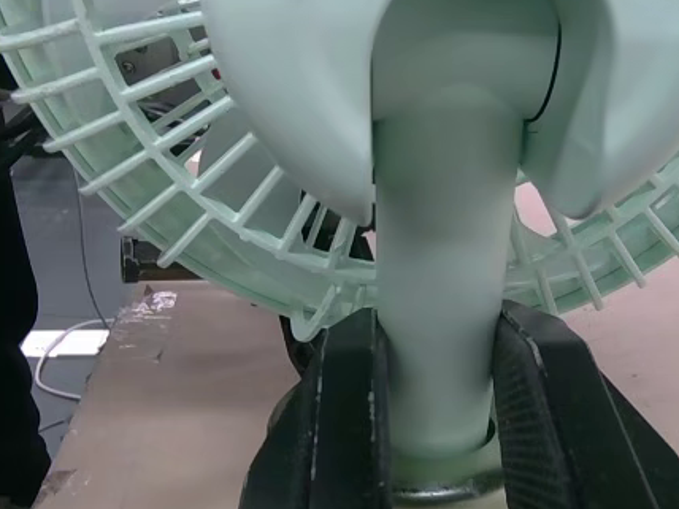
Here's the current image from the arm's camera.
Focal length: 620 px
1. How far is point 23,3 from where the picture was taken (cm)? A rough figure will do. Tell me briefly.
Looking through the camera, point 23,3 is about 10 cm away.
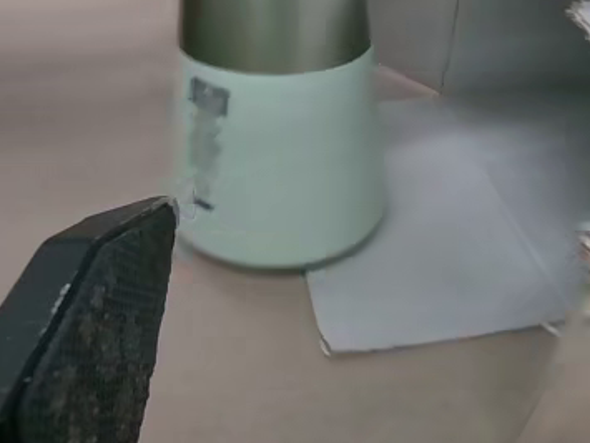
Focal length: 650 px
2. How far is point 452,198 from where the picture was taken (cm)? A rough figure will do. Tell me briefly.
Looking through the camera, point 452,198 is about 25 cm away.
